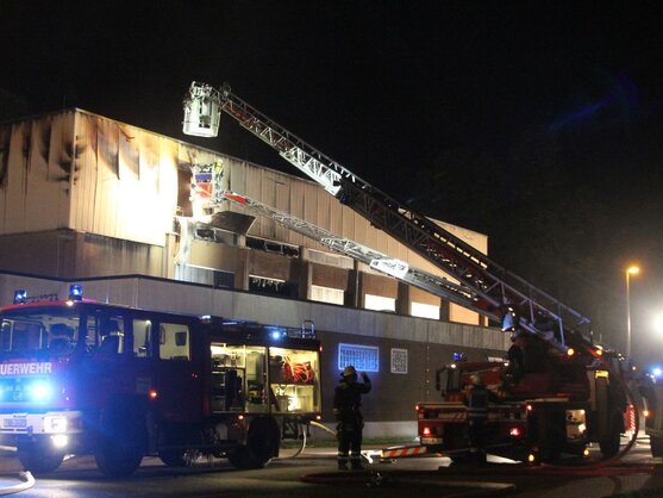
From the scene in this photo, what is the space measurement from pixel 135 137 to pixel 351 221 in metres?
11.7

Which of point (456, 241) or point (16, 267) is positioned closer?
point (456, 241)

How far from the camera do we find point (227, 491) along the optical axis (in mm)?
13701

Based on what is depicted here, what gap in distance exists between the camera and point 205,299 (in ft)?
95.4

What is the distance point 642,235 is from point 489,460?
44490 millimetres

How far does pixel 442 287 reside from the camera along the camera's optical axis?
98.2 feet

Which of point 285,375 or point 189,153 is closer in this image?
point 285,375

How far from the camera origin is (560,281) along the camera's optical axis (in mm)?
66467

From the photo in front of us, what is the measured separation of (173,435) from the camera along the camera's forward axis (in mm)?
16961

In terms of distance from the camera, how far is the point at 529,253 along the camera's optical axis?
69281mm

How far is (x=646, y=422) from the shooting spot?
19.3 m

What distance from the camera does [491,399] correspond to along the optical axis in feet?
62.3

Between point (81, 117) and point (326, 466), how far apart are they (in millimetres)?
16144

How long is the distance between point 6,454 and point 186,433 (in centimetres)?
462

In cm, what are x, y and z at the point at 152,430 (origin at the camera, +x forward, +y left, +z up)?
(1651, 299, -304)

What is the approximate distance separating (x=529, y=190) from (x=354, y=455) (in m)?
59.2

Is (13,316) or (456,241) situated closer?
(13,316)

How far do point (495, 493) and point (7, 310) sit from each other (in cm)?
814

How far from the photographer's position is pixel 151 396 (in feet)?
53.6

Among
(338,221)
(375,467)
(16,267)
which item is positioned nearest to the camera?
(375,467)

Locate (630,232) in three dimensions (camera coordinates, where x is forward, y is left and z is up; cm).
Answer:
(6553, -1946, 105)

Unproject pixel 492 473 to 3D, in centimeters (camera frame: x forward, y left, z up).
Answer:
(1717, -276, -386)

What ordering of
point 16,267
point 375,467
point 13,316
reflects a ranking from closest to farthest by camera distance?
point 13,316 → point 375,467 → point 16,267
